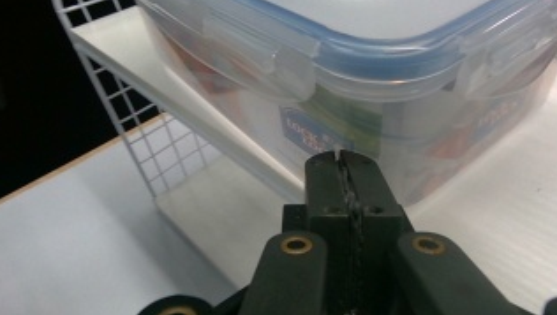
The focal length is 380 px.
Estimate the true distance between the container at pixel [372, 65] and the spot at pixel [395, 94].
Answer:
0.3 inches.
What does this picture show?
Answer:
It shows a black robot gripper in front of a clear lidded plastic container on a white shelf.
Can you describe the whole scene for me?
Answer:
A clear plastic container with a blue-edged lid sits on a white shelf with a white wire grid at its side. A black gripper with its jaws together points toward the container from the bottom of the view. Below the shelf is a pale surface, and the background at the upper left is dark.
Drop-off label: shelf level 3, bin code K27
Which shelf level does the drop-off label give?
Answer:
Shelf level 3
Estimate the distance that separates the spot at pixel [409, 270] and the spot at pixel [529, 231].
Answer:
13.2 inches.
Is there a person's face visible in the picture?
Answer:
No, there is no face in view.
